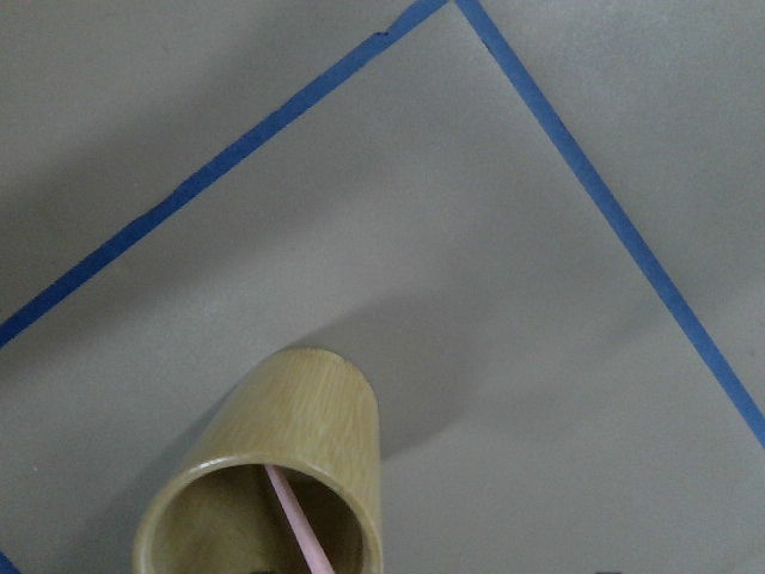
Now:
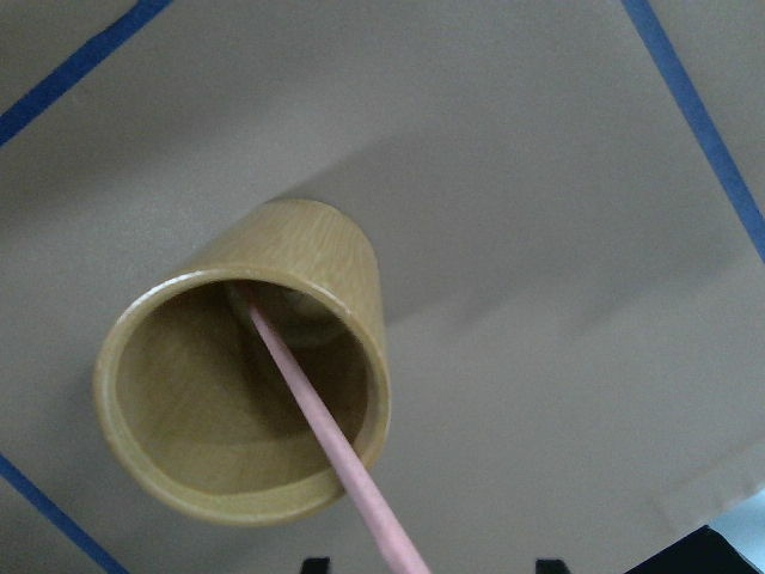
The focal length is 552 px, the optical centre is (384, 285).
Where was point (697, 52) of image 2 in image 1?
[649, 218]
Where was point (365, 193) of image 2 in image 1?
[365, 341]
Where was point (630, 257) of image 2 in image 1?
[606, 393]
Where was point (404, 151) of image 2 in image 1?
[399, 305]
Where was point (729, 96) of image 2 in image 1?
[682, 253]
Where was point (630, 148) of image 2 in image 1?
[598, 299]
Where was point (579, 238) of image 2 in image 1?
[558, 377]
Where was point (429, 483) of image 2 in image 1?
out of view
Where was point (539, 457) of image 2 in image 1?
out of view
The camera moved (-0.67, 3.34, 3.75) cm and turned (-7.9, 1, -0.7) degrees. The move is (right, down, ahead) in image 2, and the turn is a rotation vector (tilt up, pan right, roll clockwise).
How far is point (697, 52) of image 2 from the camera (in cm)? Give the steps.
Match in image 1: (649, 218)
Lens distortion: small
With the camera's turn undone = (649, 218) rotated by (7.9, -1, 0.7) degrees = (645, 143)
Parallax in y = 143 - 52 = 91 px
Pixels from centre = 143 - 285 = -142 px
Depth = (focal length * move down - pixels from centre * move ahead) / parallax = (552 * 3.34 - (-142) * 3.75) / 91 = (1843.68 - (-532.5)) / 91 = 2376.18 / 91 = 26.1 cm
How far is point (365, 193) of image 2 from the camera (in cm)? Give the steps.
Match in image 1: (365, 341)
Lens distortion: small
With the camera's turn undone = (365, 341) rotated by (7.9, -1, 0.7) degrees = (355, 264)
Parallax in y = 264 - 193 = 71 px
Pixels from centre = 264 - 285 = -21 px
Depth = (focal length * move down - pixels from centre * move ahead) / parallax = (552 * 3.34 - (-21) * 3.75) / 71 = (1843.68 - (-78.75)) / 71 = 1922.43 / 71 = 27.1 cm
